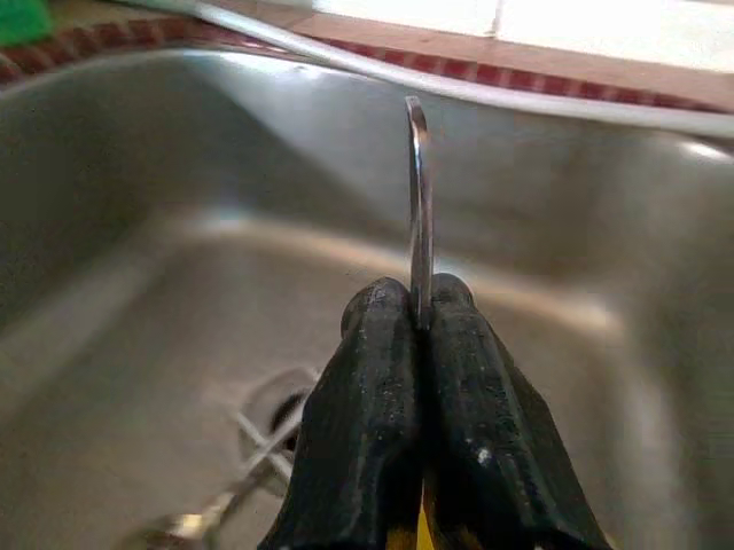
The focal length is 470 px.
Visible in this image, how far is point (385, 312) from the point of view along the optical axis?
0.253ft

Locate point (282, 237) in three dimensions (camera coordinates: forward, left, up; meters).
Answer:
(0.358, 0.066, 0.023)

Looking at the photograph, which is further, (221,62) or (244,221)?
(244,221)

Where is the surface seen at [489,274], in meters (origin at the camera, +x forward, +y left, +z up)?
(0.325, -0.086, -0.005)

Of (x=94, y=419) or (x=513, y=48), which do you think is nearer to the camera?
(x=94, y=419)

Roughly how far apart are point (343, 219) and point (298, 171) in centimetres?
4.7

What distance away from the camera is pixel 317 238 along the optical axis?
1.159 ft

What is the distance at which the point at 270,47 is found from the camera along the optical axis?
28.8 cm

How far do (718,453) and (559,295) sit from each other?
0.412ft

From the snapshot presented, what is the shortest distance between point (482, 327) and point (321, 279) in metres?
0.279

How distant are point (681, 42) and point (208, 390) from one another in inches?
14.42

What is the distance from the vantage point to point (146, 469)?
0.239 metres

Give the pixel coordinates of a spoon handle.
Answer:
(418,196)

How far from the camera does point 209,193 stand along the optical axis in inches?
13.73

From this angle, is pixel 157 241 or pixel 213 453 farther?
pixel 157 241

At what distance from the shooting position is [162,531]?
0.718 ft

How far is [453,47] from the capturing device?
0.308 meters

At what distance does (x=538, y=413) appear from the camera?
0.062 m
